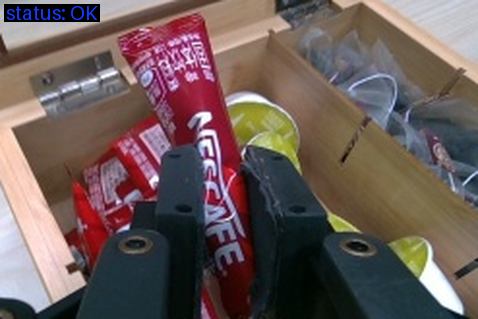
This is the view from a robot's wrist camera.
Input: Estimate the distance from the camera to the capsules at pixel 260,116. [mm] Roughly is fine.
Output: 213
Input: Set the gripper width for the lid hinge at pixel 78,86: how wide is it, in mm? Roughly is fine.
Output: 20
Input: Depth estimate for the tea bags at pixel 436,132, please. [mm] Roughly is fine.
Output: 203
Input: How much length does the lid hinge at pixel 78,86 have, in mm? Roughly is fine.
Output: 38
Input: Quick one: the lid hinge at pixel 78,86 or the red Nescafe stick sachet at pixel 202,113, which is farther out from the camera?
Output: lid hinge
